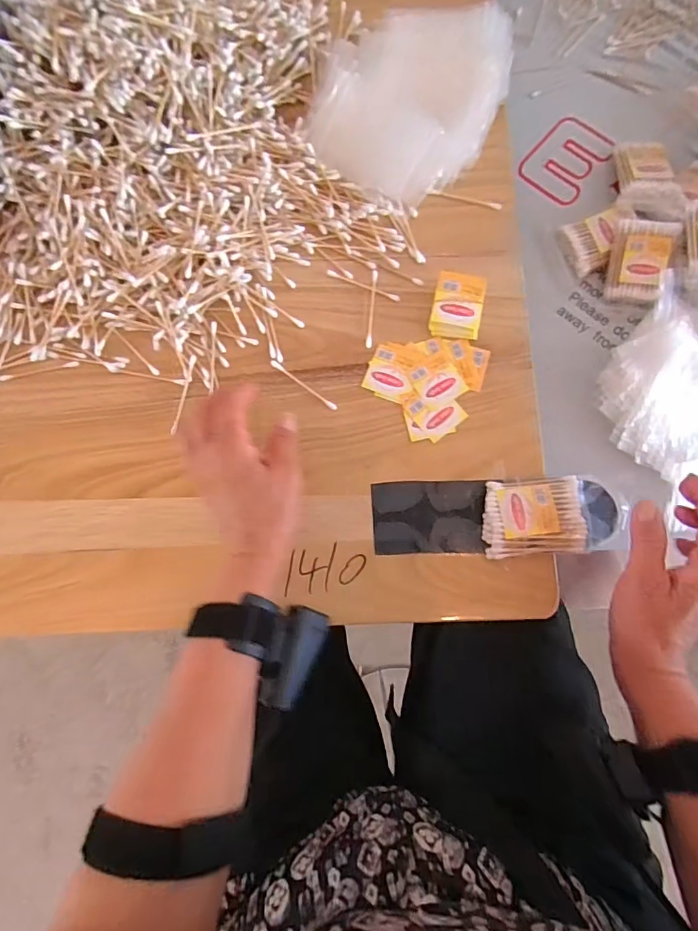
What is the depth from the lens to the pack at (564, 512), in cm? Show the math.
Opposite edges: (482, 521), (628, 511)
Real size across the view: about 11.9 cm
Size in the image = sqrt((628 - 482)^2 + (521 - 511)^2) = 146 px
Focal length: about 470 px
Depth = focal length * real size / size in the image = 470 * 11.9 / 146 = 38.3 cm
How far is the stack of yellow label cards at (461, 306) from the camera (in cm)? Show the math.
Opposite edges: (461, 273), (451, 338)
Real size across the view: about 5.7 cm
Size in the image = sqrt((461 - 451)^2 + (338 - 273)^2) = 66 px
Depth = focal length * real size / size in the image = 470 * 5.7 / 66 = 40.6 cm
